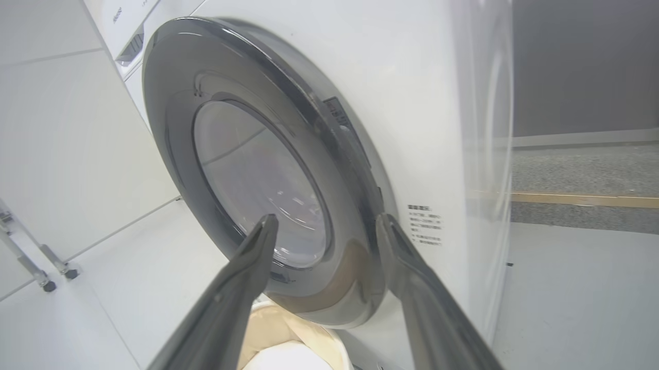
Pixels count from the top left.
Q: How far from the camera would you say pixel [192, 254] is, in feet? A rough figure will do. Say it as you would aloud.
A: Four feet.
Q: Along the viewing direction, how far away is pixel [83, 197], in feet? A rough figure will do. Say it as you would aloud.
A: Five feet.
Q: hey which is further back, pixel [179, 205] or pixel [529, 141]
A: Pixel [179, 205].
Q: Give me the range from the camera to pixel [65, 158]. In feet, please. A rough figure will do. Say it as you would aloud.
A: Five feet.
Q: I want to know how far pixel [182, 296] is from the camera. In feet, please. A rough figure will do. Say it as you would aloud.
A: Three feet.
